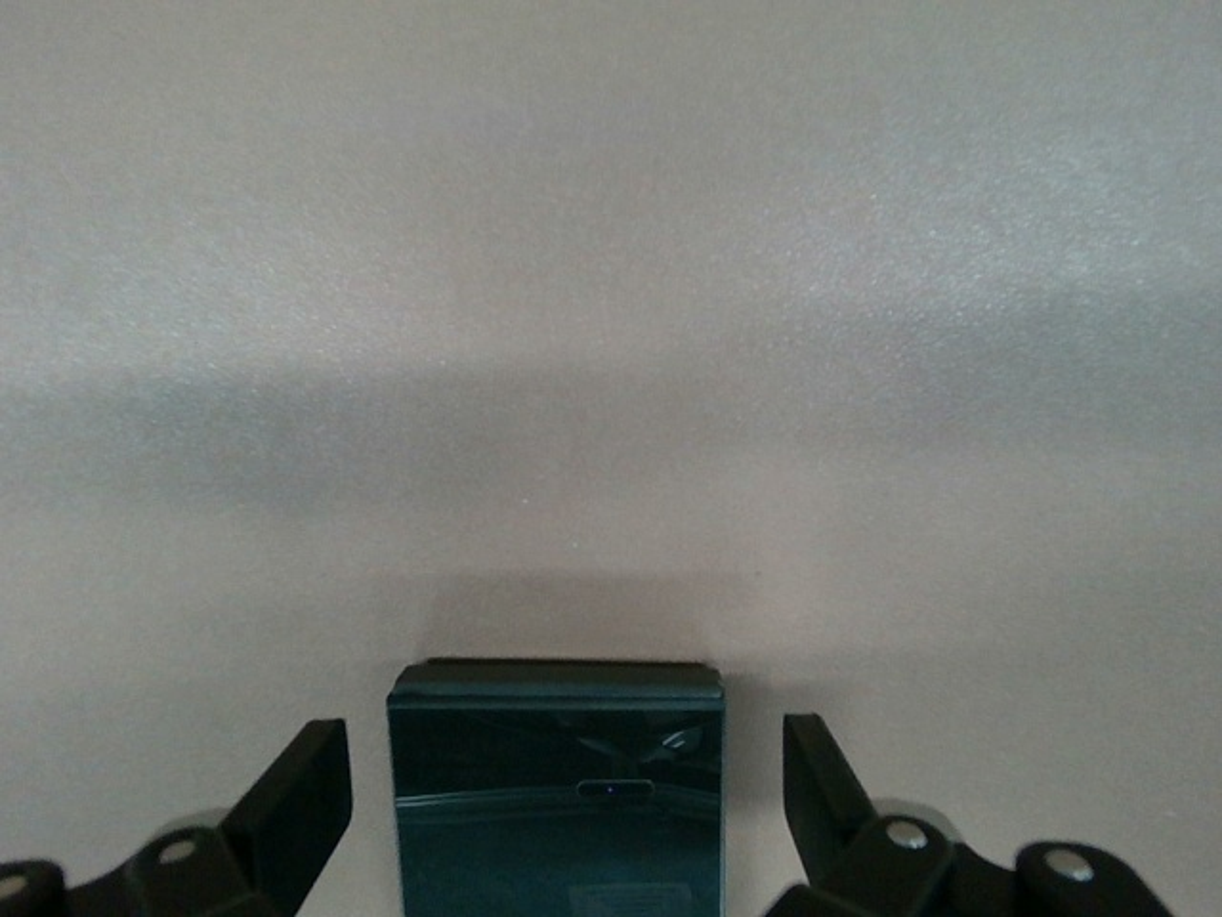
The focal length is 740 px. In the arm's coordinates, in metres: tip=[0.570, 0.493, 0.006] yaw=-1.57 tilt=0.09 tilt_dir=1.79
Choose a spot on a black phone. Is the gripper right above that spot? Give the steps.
Black phone: pixel (556, 782)
Spot straight below the gripper: (567, 730)
Gap right in the picture: about -0.001 m
Gap up in the picture: about -0.004 m
Picture right, in the arm's axes = (cos(yaw), sin(yaw)) = (cos(-1.57), sin(-1.57)) = (0.001, -1.000)
Picture up, in the arm's axes = (-sin(yaw), cos(yaw)) = (1.000, 0.001)
Move = gap right * picture right + gap up * picture up = -0.001 * (0.001, -1.000) + (-0.004) * (1.000, 0.001) = (-0.004, 0.001) m
Target = tip + move = (0.570, 0.493) + (-0.004, 0.001) = (0.566, 0.494) m
Length of the move = sqrt((-0.004)^2 + 0.001^2) = 0.004 m
Lined up (within 0.02 m)? 0.004 < 0.02, so yes
